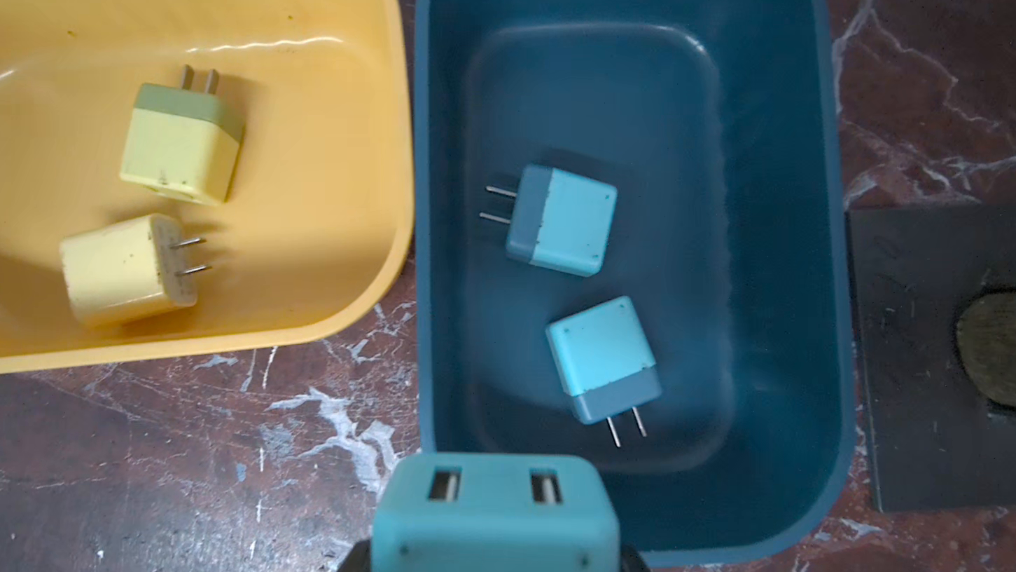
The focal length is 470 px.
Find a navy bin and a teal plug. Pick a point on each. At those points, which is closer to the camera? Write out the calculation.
Navy bin: pixel (623, 41), depth ~ 25.0 cm
Teal plug: pixel (557, 223), depth ~ 21.8 cm
Depths: 21.8 < 25.0
Closer to the camera: teal plug
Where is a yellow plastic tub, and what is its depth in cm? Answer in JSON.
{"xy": [2, 36], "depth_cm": 22.8}
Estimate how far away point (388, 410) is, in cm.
24.1
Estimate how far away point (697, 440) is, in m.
0.236
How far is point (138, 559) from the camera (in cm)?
23.5
